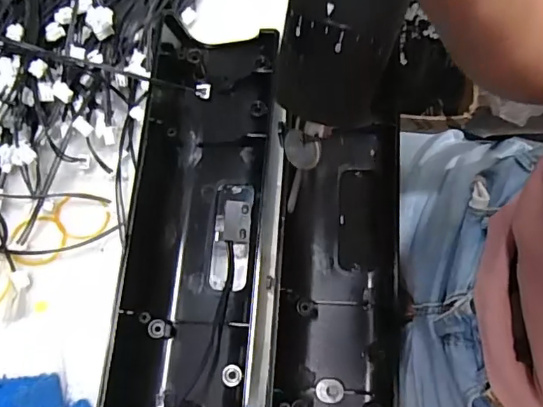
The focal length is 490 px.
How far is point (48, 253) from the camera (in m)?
0.28
